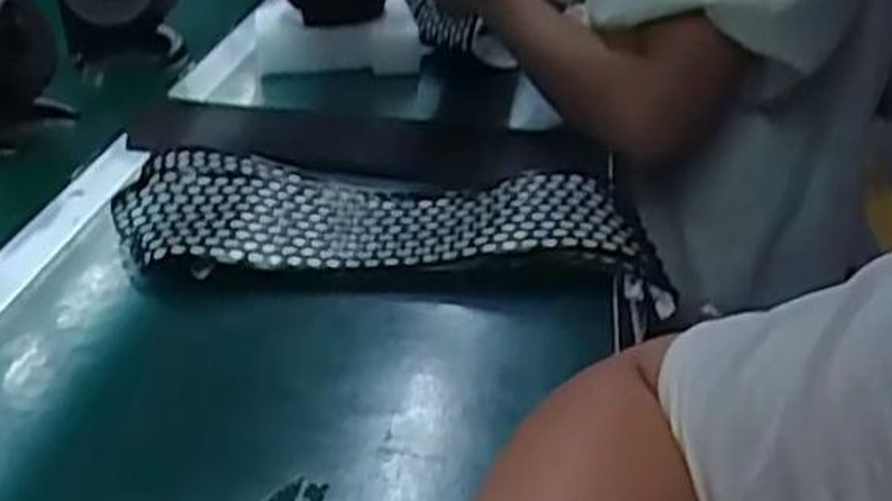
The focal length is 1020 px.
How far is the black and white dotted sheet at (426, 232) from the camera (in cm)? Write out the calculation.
Edge pixels: (112, 201), (655, 256)
True span ≈ 34.6 cm
Span in pixels = √((655 - 112)² + (256 - 201)²) = 546 px
Depth = focal length · true span / span in pixels = 1020 · 34.6 / 546 = 64.6 cm
